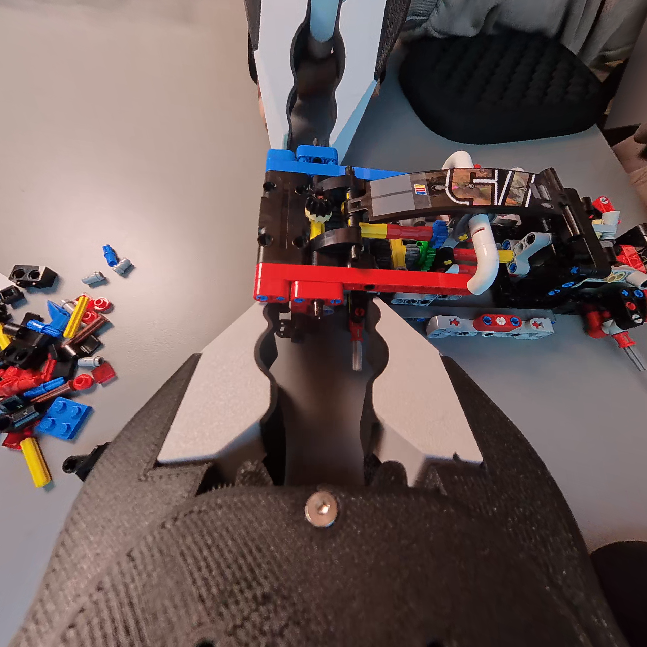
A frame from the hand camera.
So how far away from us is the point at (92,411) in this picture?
13.6 centimetres
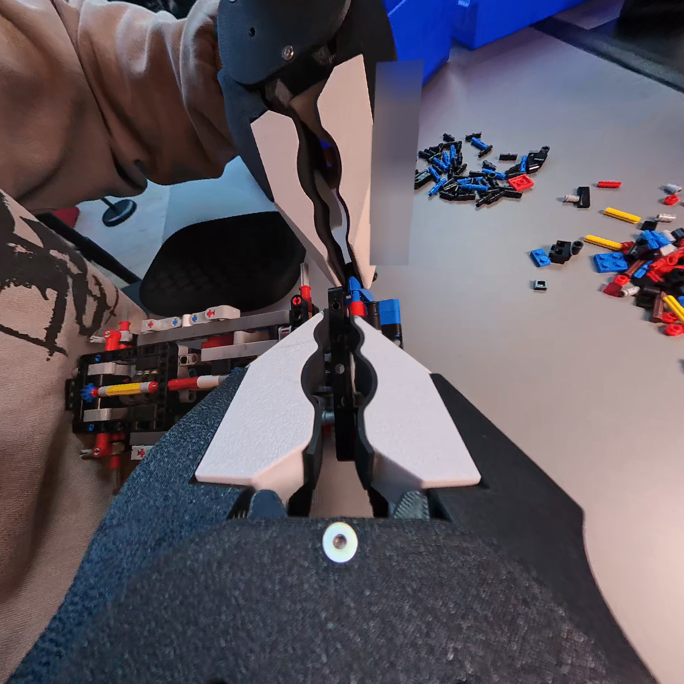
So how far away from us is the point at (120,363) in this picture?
19.0 centimetres
